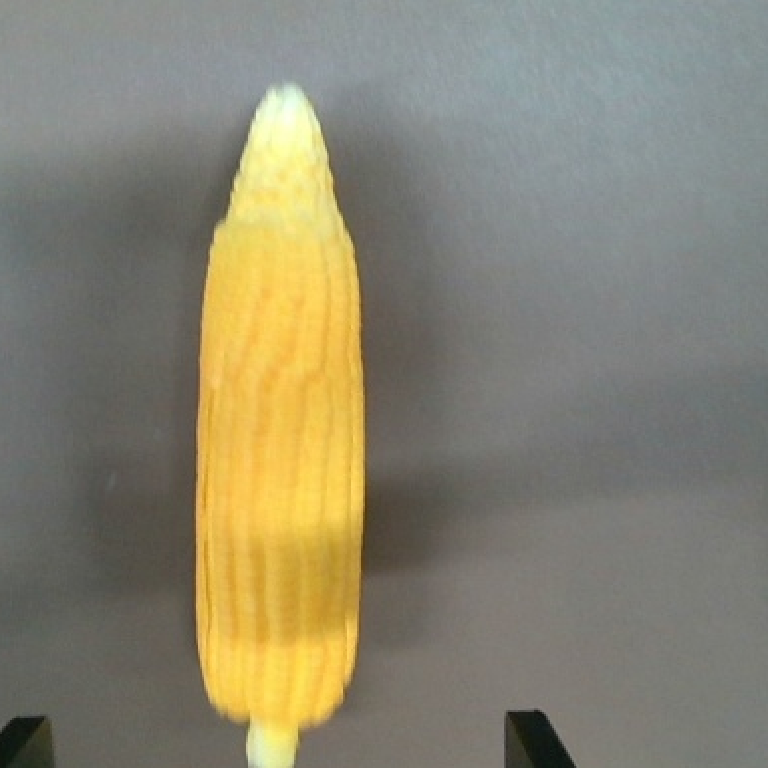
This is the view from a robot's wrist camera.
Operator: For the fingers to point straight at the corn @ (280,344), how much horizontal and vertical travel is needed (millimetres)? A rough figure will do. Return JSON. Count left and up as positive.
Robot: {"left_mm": 2, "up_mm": 81}
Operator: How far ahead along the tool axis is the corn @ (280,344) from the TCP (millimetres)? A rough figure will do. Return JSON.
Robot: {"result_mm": 38}
